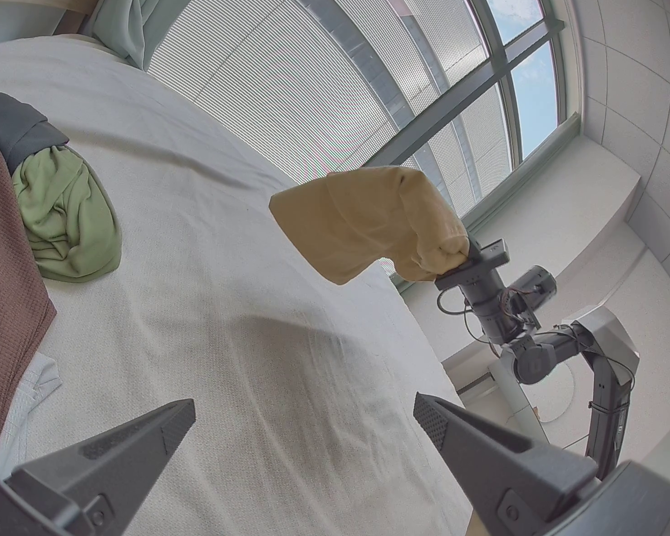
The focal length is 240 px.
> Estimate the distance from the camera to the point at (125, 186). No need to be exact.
About 212 millimetres.
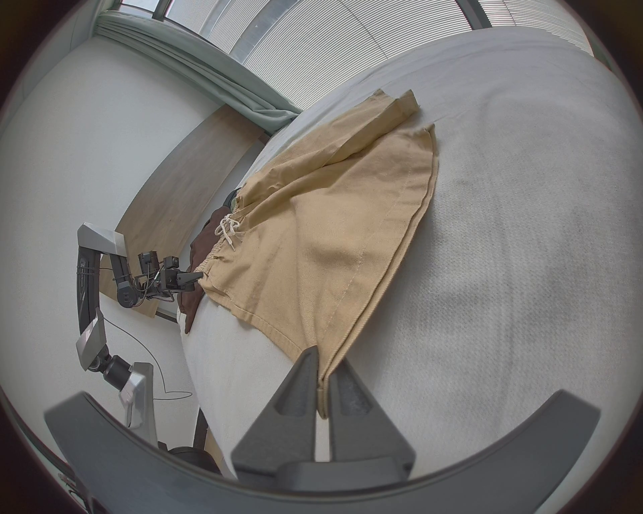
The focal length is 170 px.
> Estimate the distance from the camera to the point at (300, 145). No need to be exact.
About 315 millimetres.
